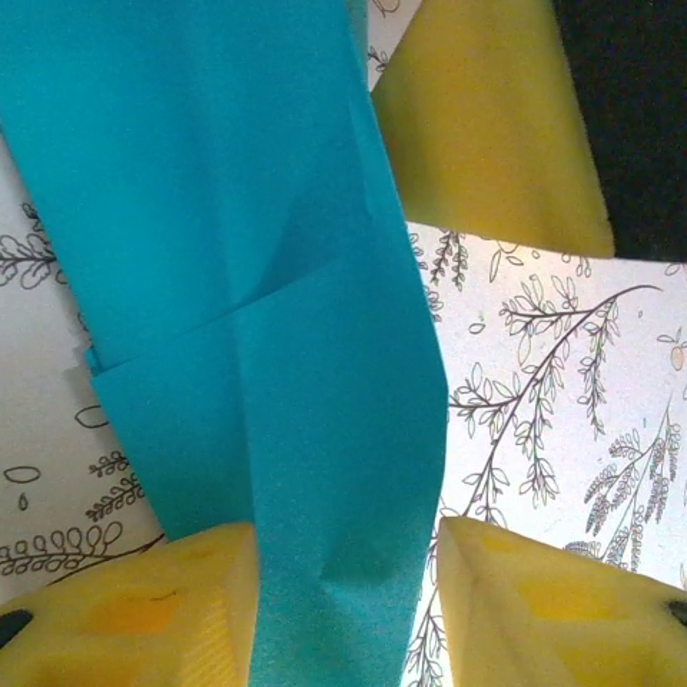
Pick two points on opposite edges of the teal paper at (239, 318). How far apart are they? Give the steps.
Actual size ≈ 5.3 cm
Edges: (93, 374), (411, 254)
Apparent size = √((411 - 93)² + (374 - 254)²) = 340 px
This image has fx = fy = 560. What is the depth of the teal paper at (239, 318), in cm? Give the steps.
Distance from the camera = focal length · actual size / apparent size = 560 · 5.3 / 340 = 8.7 cm
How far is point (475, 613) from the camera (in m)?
0.069
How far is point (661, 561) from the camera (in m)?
0.171
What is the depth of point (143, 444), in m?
0.087
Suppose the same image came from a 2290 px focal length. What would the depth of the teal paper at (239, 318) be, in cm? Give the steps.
Distance from the camera = focal length · actual size / apparent size = 2290 · 5.3 / 340 = 35.7 cm
